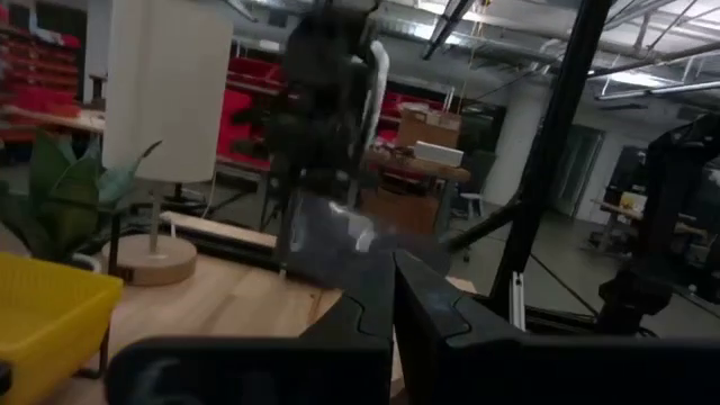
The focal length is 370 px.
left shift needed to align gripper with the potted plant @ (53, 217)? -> yep
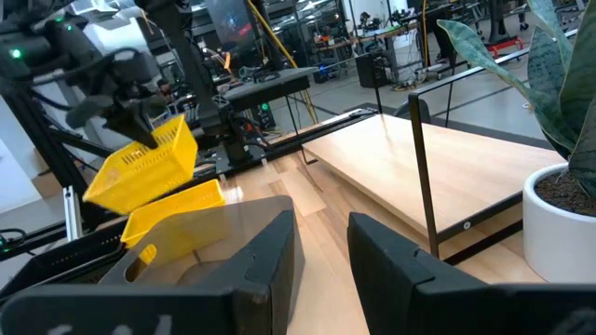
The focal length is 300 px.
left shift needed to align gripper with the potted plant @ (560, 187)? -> nope
